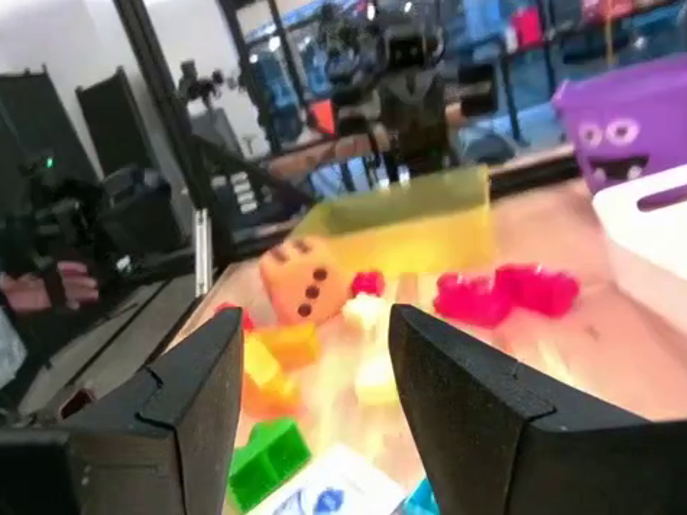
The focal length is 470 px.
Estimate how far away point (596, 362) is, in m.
0.334
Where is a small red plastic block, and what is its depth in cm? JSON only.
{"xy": [472, 303], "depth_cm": 41.9}
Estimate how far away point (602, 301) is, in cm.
39.5
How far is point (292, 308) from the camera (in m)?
0.514
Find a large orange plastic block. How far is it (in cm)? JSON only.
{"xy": [307, 284], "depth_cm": 50.8}
